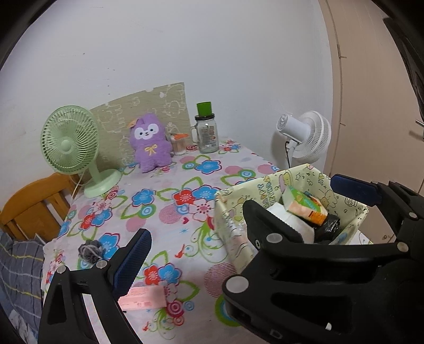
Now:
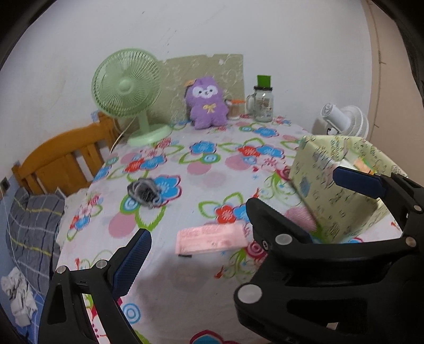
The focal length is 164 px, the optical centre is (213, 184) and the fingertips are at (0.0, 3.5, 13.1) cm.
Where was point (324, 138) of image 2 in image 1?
[246, 185]
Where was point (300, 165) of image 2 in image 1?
[218, 222]
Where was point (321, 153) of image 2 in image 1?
[226, 219]
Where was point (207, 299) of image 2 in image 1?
out of view
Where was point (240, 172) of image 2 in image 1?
[170, 226]
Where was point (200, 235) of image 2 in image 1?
[129, 295]
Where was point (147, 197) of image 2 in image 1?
[92, 260]
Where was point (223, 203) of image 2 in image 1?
[150, 263]
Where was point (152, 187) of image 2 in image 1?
[94, 252]
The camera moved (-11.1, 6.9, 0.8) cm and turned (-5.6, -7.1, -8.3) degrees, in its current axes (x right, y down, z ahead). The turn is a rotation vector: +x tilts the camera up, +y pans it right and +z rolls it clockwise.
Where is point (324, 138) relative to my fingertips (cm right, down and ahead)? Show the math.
Match in image 1: (246, 185)
Lens distortion: too large to triangulate
Depth by eye ≈ 22.6 cm
Right of the camera ≈ 19.1 cm
Down from the camera ≈ -8.0 cm
Offset = (right, down, depth) - fingertips = (19.1, -8.0, 22.6) - (0.0, 3.5, 13.1) = (19.1, -11.5, 9.5) cm
If I closed now, would that point be between the fingertips? no
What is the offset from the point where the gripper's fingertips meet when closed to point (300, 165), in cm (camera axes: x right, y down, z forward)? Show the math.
Match in image 1: (218, 222)
Lens distortion: too large to triangulate
Depth by eye ≈ 24.0 cm
Right of the camera ≈ 14.2 cm
Down from the camera ≈ -3.2 cm
Offset = (right, down, depth) - fingertips = (14.2, -3.2, 24.0) - (0.0, 3.5, 13.1) = (14.2, -6.7, 10.9) cm
If I closed now, would that point be between the fingertips? no
